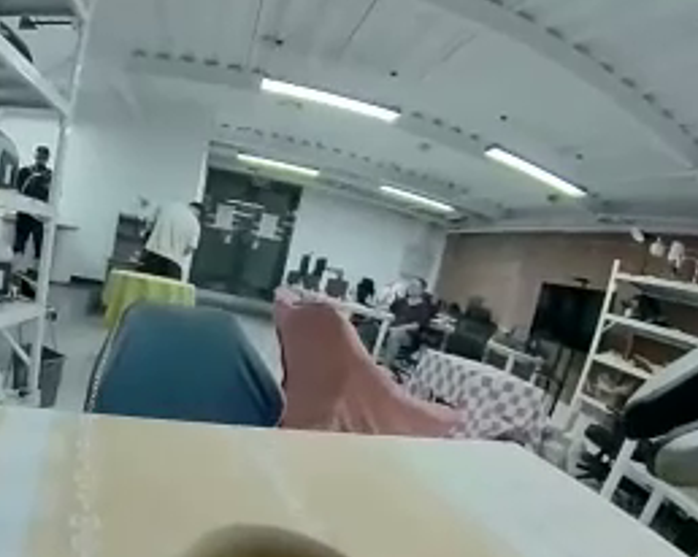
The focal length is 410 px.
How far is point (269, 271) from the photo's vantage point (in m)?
5.40

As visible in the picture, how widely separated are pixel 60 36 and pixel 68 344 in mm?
3362

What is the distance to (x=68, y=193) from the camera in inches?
166.40

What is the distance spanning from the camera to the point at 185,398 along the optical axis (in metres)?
0.72

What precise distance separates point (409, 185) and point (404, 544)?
5992 mm

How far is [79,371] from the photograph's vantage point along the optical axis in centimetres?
226.3

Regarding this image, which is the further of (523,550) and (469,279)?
(469,279)

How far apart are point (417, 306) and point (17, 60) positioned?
4937 millimetres

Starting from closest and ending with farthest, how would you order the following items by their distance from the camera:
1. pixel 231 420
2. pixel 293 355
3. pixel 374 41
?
pixel 231 420 → pixel 293 355 → pixel 374 41

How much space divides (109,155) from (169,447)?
513.9cm

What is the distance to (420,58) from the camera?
354.4 centimetres

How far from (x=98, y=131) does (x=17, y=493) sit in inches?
209.98

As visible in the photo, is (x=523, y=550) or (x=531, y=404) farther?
(x=531, y=404)

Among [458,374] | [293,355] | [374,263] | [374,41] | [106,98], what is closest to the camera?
[293,355]

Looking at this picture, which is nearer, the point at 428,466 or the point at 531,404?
the point at 428,466

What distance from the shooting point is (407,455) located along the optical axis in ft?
1.51

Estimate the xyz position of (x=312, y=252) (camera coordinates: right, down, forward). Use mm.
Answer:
(-467, -343, 5627)

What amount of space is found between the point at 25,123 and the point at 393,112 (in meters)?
4.22

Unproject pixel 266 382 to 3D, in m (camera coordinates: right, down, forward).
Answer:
(-0.170, 0.224, 0.871)

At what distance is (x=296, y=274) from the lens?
554.6 cm

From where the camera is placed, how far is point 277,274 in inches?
214.35

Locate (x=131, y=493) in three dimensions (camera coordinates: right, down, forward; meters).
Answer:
(-0.132, 0.138, 0.211)

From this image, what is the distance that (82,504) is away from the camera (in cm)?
18.0
